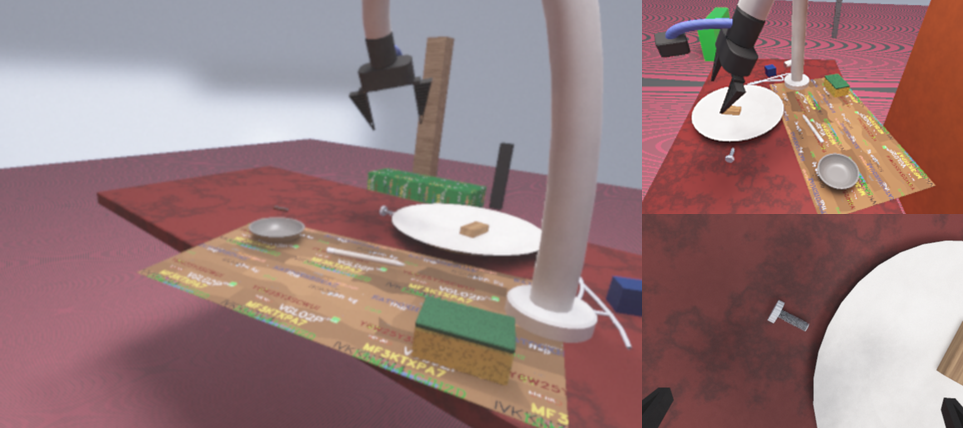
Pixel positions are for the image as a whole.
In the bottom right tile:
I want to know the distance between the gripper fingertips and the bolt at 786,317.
About 16.8 cm.
